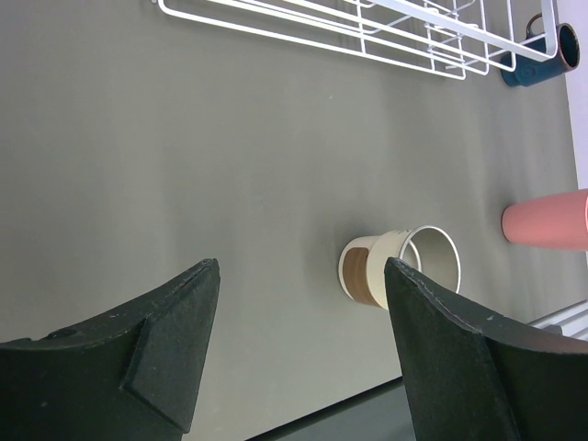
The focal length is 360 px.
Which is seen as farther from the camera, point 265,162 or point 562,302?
point 562,302

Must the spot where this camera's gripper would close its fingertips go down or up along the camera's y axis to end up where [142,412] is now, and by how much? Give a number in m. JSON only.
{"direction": "down", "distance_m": 0.024}

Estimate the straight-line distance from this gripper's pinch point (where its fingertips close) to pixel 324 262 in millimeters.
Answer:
188

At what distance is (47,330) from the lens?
0.723 feet

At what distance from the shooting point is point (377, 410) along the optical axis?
35.5cm

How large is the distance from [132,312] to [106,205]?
0.181m

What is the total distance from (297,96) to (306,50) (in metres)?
0.049

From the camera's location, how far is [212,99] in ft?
0.942

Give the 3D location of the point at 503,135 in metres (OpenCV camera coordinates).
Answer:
(0.299, -0.125, 0.519)

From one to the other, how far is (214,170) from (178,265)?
78 mm

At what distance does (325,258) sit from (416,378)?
229 millimetres

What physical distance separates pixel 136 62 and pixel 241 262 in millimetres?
168

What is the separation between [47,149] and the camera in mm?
227

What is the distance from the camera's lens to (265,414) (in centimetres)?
29.3

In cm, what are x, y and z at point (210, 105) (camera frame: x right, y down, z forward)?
(-7.0, -9.3, 28.6)

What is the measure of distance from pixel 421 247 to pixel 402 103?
0.578ft

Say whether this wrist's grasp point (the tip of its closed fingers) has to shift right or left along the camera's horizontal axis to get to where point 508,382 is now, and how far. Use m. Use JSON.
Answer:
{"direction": "right", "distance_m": 0.034}

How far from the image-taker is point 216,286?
14.7 cm

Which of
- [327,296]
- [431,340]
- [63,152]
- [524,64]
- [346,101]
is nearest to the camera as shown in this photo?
[431,340]

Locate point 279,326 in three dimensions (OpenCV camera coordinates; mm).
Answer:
(-16, 90, 306)

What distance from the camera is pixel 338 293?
34.1 centimetres

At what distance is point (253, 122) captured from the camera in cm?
30.5

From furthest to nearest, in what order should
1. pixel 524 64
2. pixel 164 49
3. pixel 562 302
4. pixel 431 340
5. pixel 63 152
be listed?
1. pixel 562 302
2. pixel 524 64
3. pixel 164 49
4. pixel 63 152
5. pixel 431 340

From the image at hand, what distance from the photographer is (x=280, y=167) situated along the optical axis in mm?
317

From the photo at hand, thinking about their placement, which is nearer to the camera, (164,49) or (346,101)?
(164,49)

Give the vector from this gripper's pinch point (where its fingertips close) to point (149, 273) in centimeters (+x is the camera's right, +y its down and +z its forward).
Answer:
(-10.7, 1.8, 10.5)

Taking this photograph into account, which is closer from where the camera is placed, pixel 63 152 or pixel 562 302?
pixel 63 152
